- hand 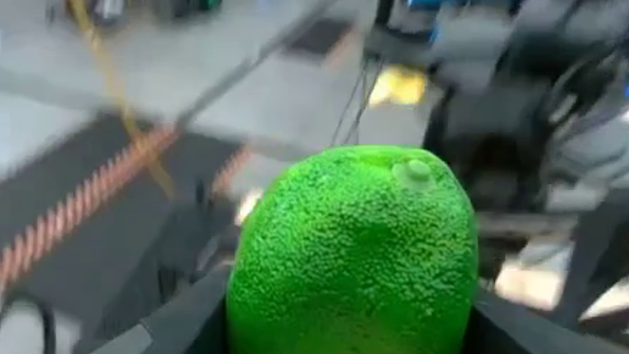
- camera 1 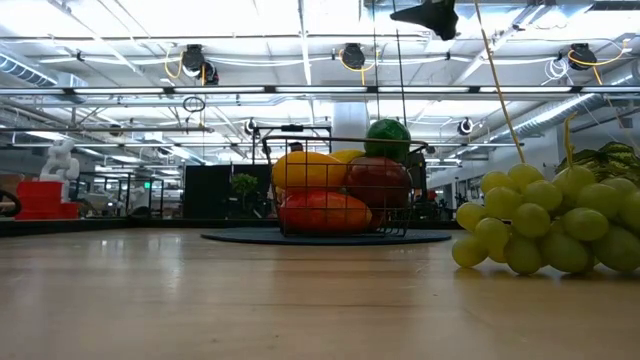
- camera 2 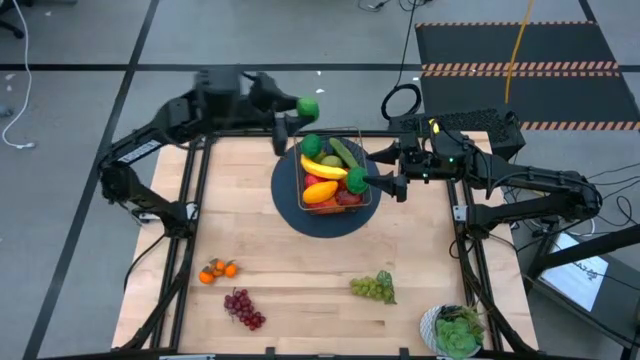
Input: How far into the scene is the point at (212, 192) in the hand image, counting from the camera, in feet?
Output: ~4.4 ft.
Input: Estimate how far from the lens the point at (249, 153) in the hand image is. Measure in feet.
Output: ~8.7 ft.
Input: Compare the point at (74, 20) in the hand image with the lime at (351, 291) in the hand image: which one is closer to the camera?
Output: The lime at (351, 291) in the hand image.
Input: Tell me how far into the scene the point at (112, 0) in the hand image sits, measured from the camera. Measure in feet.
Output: ~14.0 ft.
